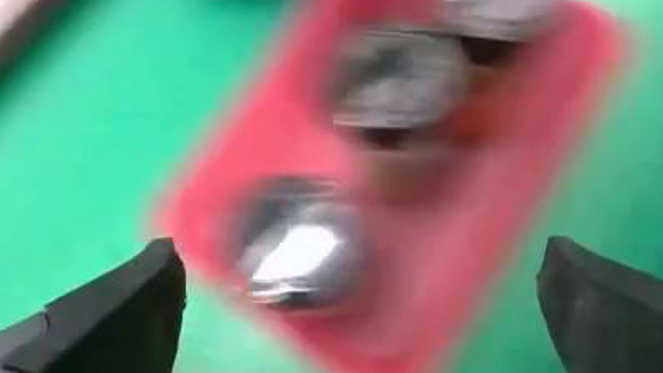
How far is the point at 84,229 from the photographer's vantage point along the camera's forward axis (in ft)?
0.978

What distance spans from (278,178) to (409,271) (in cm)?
11.8

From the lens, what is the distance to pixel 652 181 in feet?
0.902

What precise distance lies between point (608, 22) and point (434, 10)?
0.086 metres

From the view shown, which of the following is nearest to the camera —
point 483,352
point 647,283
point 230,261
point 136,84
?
point 647,283

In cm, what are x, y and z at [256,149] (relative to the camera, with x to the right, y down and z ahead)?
(-3.9, -1.9, 27.9)

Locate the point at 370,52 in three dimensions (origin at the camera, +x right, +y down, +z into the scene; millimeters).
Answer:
(13, -46, 188)

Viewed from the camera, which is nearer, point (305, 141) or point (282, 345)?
point (282, 345)

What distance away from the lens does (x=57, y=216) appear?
30.2 cm

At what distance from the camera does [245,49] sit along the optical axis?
1.036 ft

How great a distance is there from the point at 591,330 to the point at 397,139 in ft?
0.385

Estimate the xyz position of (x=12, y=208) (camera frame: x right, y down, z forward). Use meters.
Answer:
(-0.185, 0.013, 0.306)

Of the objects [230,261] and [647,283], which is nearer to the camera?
[647,283]

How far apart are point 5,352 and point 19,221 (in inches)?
11.03

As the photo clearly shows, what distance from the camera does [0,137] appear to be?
31.8cm

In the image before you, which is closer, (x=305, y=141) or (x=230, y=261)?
(x=230, y=261)

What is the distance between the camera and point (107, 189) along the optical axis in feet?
0.992

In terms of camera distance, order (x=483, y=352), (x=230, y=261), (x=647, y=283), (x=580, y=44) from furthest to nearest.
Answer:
1. (x=483, y=352)
2. (x=580, y=44)
3. (x=230, y=261)
4. (x=647, y=283)

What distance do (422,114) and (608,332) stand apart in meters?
0.119

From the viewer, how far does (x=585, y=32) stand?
0.235 m

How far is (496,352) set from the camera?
0.860 ft

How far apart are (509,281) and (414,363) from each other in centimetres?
8.9

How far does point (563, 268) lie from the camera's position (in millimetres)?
98
